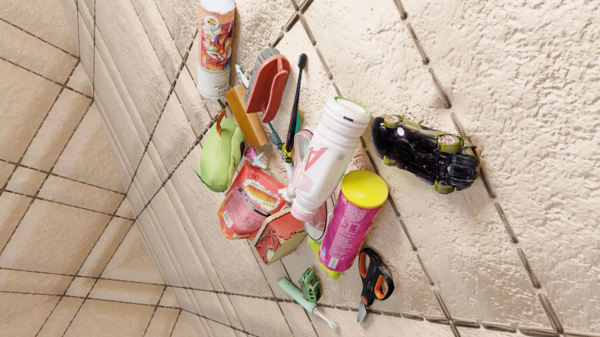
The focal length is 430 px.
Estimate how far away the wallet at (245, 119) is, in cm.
91.1
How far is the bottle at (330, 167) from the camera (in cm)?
64.6
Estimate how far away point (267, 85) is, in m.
0.73
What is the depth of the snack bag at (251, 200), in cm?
94.6
